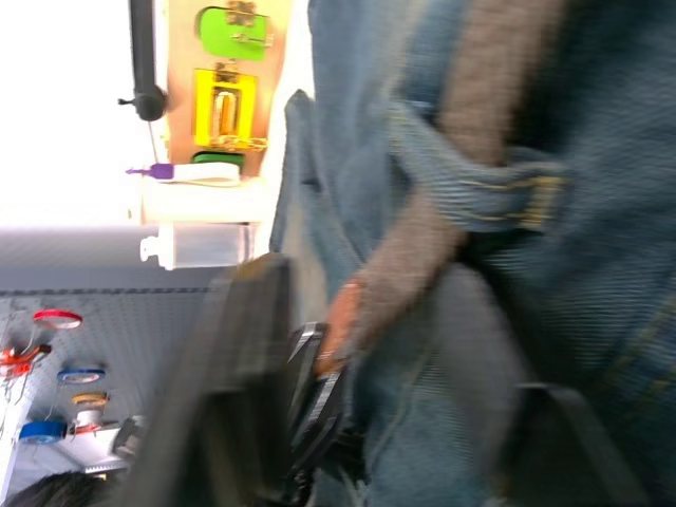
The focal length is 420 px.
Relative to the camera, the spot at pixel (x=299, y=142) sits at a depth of 35 centimetres.
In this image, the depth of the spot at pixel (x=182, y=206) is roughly 54 centimetres.
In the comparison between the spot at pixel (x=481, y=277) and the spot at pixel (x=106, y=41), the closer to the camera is the spot at pixel (x=481, y=277).
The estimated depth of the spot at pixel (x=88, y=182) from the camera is 72 centimetres.
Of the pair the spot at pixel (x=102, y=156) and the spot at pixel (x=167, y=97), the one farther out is the spot at pixel (x=102, y=156).
